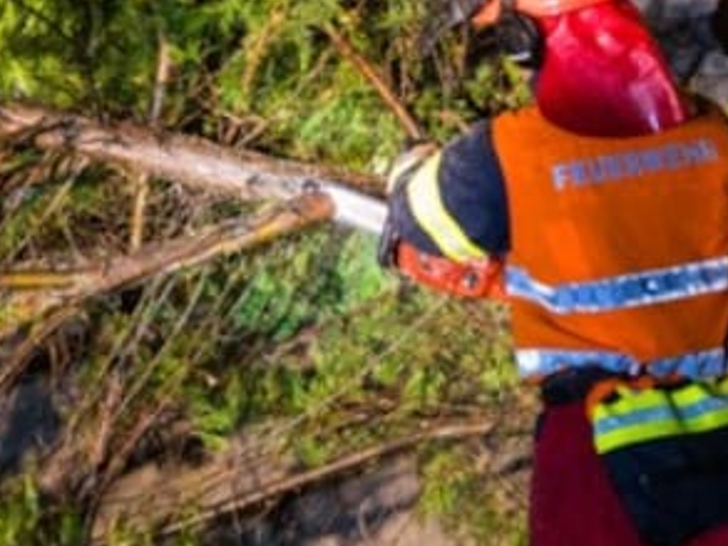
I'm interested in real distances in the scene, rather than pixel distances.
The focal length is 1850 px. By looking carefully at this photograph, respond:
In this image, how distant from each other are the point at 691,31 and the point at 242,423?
1.80 m

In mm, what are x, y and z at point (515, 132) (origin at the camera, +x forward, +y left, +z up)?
(3069, -250, 232)

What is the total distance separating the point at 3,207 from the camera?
4171mm

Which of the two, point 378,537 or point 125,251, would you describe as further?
point 378,537

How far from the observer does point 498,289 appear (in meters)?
3.23

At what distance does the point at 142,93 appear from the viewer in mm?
4263

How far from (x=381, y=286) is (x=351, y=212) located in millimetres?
702

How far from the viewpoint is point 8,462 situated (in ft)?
15.2

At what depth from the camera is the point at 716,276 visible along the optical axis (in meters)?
3.15

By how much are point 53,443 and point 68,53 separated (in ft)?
3.30

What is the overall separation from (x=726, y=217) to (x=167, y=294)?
1.52 m

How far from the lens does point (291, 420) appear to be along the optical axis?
15.1 feet

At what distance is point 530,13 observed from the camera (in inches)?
126

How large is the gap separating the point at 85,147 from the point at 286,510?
1.41m

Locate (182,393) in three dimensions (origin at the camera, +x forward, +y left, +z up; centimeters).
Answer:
(448, 44, -29)

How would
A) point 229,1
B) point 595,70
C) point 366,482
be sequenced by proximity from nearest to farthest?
point 595,70
point 229,1
point 366,482

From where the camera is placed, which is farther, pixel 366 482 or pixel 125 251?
pixel 366 482

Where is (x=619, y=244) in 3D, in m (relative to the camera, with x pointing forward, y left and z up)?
(3.06, -0.42, 0.05)

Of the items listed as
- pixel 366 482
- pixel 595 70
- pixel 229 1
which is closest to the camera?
pixel 595 70

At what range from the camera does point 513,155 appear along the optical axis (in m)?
3.05

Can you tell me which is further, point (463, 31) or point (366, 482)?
point (366, 482)

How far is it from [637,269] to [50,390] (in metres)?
1.88

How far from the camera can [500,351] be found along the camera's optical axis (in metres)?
4.51
